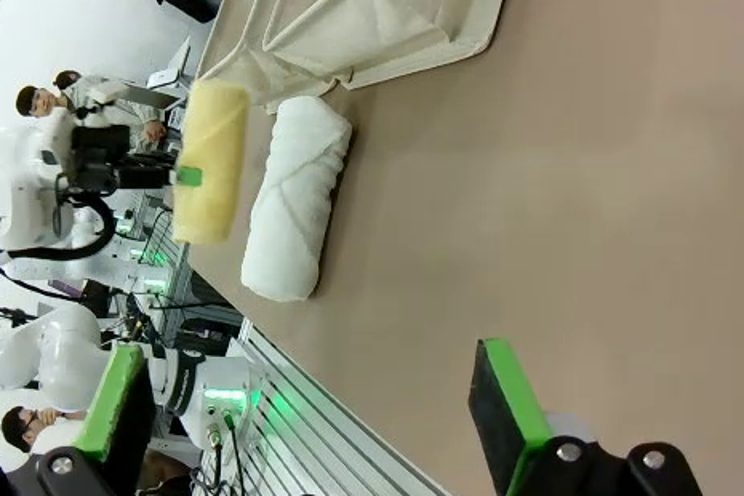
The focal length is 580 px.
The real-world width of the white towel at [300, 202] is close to 8 centimetres.
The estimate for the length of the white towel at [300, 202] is 22 centimetres.
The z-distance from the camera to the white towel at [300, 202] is 59 centimetres.
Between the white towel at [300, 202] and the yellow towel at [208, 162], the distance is 19 centimetres.
